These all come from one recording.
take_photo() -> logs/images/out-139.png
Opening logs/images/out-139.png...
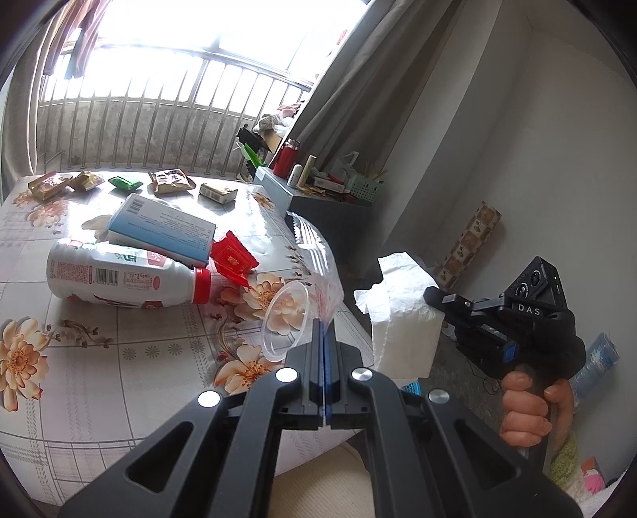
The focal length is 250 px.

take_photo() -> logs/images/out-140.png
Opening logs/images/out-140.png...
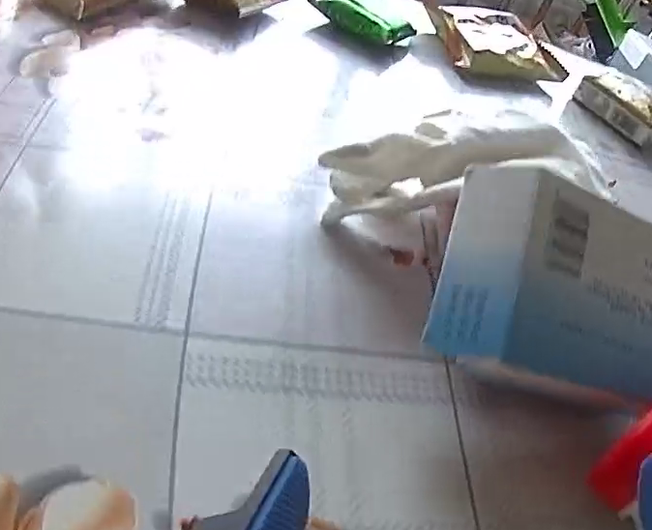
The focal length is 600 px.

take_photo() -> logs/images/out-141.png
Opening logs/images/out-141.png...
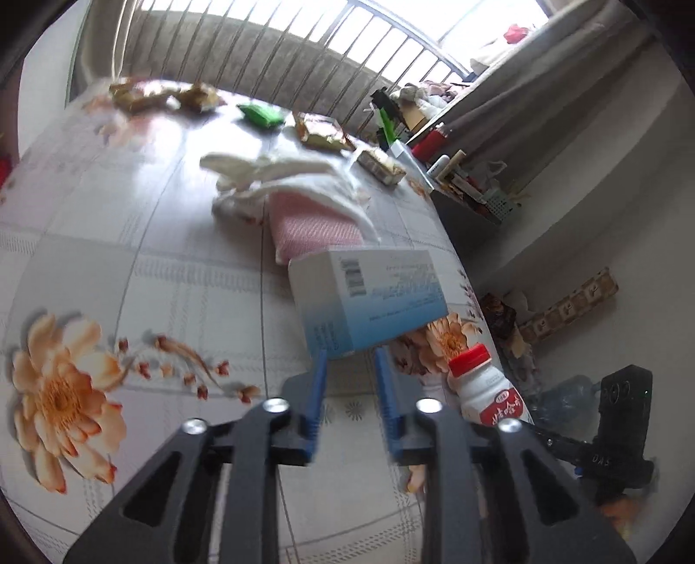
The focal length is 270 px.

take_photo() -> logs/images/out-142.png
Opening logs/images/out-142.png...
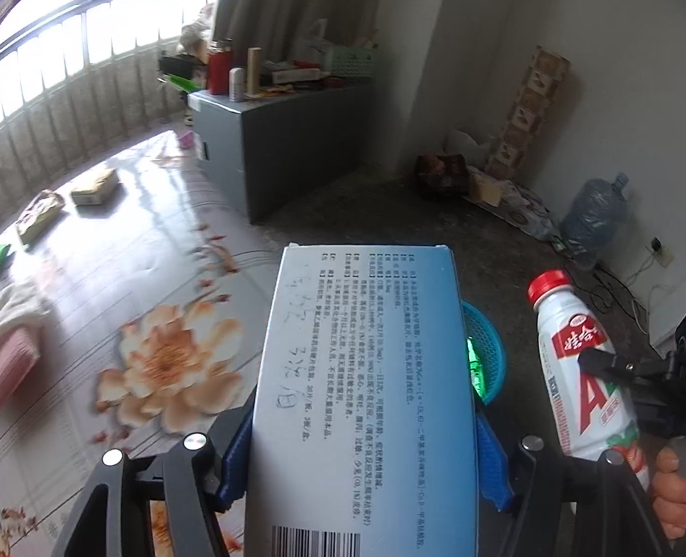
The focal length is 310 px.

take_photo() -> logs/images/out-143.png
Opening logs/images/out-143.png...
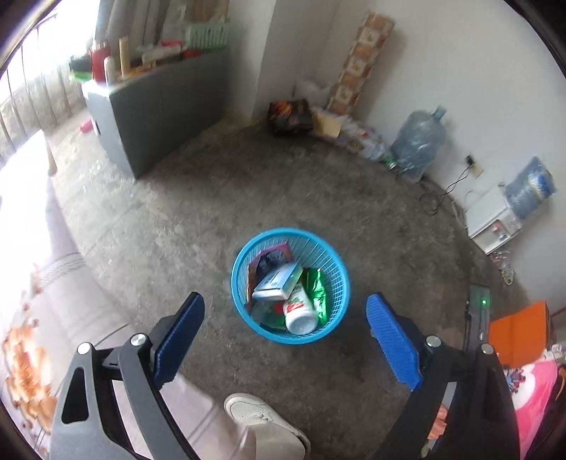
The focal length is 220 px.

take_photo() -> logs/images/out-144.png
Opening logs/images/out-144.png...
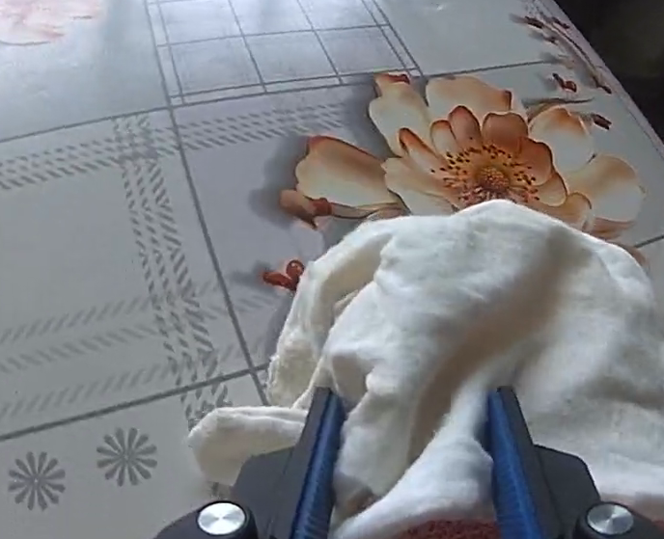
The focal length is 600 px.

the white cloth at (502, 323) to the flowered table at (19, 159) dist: 0.152 metres
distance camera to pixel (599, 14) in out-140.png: 1.208 metres
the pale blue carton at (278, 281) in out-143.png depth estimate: 0.474 metres
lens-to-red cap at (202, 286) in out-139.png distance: 0.240 metres
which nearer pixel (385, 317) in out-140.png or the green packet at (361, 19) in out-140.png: Pixel (385, 317) in out-140.png
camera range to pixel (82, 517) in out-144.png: 0.124 metres
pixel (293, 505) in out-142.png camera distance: 0.068 metres
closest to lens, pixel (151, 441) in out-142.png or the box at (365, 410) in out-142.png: The box at (365, 410) in out-142.png
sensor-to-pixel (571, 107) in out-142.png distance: 0.955 metres
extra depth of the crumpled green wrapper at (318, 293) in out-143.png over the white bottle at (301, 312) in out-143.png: 0.067 metres
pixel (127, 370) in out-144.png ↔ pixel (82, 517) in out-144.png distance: 0.040 metres
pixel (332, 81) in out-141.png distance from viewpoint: 1.485 metres
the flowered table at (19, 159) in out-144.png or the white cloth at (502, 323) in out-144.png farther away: The flowered table
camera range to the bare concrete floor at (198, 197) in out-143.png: 0.740 metres
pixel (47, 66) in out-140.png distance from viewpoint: 0.315 metres
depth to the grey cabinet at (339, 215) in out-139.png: 1.195 metres
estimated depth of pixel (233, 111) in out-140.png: 0.317 metres
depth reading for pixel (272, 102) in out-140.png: 0.331 metres
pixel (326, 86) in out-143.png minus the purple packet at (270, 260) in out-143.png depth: 0.610 metres
